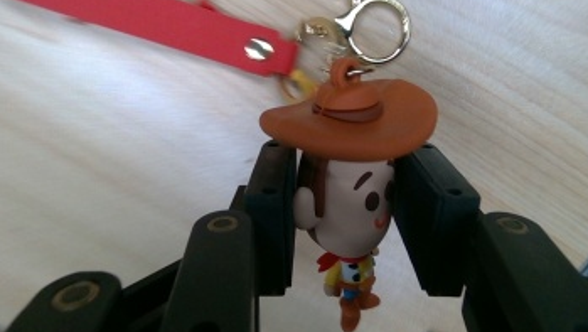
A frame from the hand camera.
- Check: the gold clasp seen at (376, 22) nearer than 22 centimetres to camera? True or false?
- True.
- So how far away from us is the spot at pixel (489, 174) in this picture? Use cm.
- 14 centimetres.
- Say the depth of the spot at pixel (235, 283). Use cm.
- 6 centimetres.
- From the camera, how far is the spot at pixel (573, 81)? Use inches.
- 5 inches.
